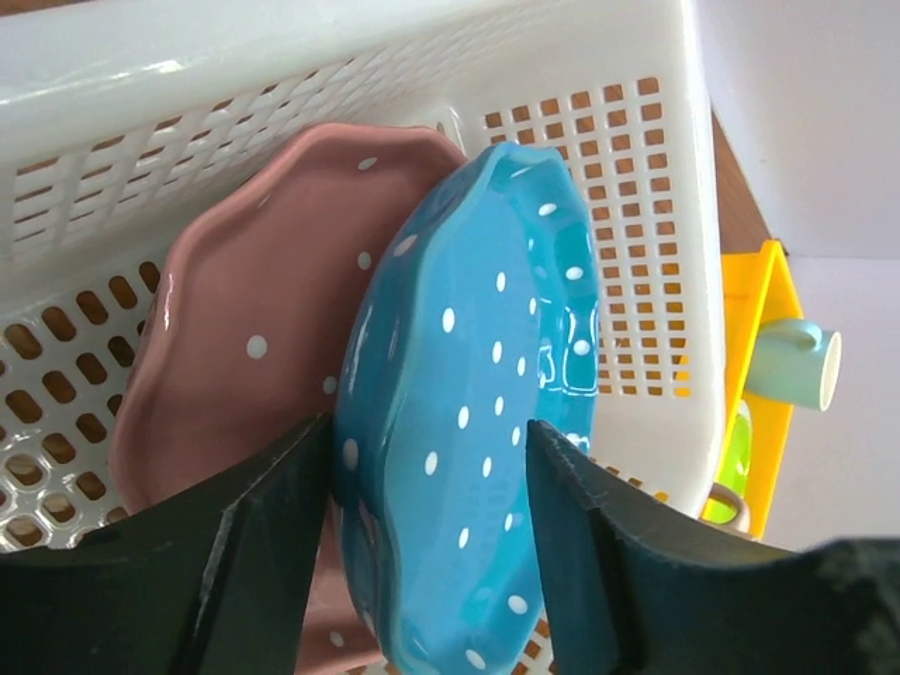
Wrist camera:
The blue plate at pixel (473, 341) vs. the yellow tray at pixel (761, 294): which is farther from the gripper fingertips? The yellow tray.
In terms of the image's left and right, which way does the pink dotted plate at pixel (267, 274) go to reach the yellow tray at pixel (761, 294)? Right.
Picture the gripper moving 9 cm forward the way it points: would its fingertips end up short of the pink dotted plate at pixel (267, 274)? No.
